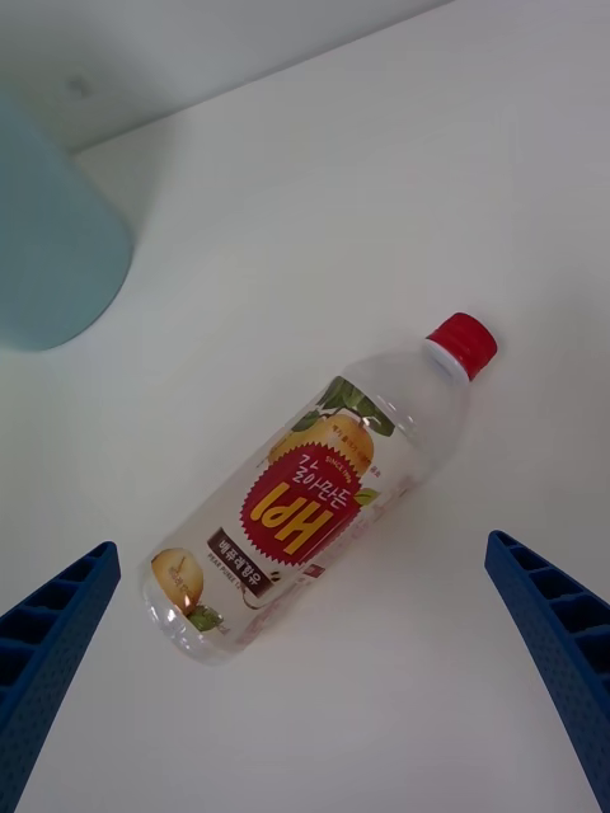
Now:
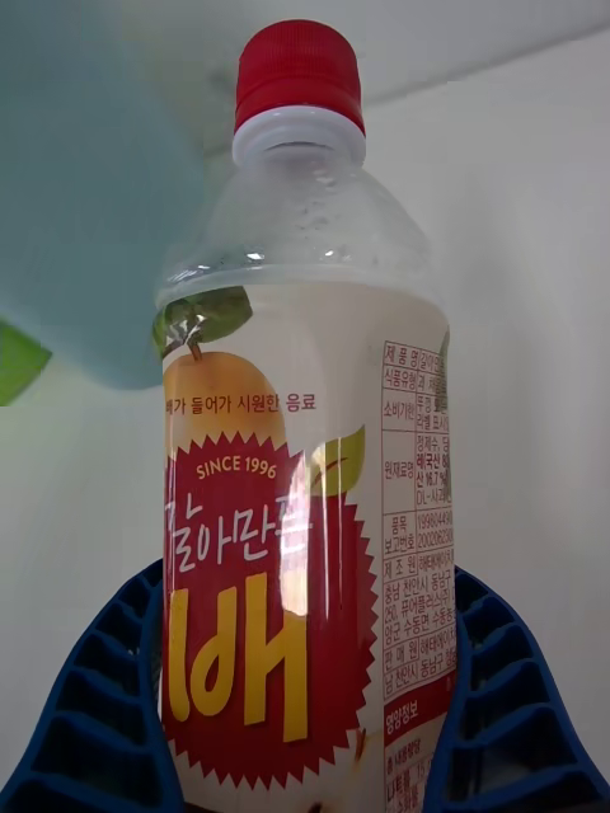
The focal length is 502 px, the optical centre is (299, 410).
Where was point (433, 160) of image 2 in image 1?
[251, 137]
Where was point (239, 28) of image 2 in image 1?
[75, 37]
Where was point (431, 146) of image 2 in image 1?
[248, 126]
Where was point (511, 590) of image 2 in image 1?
hidden
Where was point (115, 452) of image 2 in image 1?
[27, 398]
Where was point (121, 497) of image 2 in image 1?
[38, 430]
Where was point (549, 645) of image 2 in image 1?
hidden
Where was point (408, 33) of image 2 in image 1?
[216, 36]
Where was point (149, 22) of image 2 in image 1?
out of view
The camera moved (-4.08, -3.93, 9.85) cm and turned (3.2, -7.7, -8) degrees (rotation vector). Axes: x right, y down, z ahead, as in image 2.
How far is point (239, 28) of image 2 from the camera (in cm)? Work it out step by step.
Same point in image 1: (75, 37)
Lens distortion: too large to triangulate
Depth ≈ 31.6 cm
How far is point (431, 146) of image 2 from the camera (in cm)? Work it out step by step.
Same point in image 1: (248, 126)
Lens distortion: small
Corrected for the turn = (248, 126) rotated by (-3.2, 7.7, 8) degrees = (353, 162)
Disparity in x = 353 - 431 = -78 px
Pixels from centre = 353 - 299 = 54 px
Depth = (focal length · move right - pixels from centre · move ahead) / disparity = (502 · (-4.08) - 54 · 9.85) / (-78) = (-2048.16 - 531.9) / (-78) = -2580.06 / (-78) = 33.1 cm
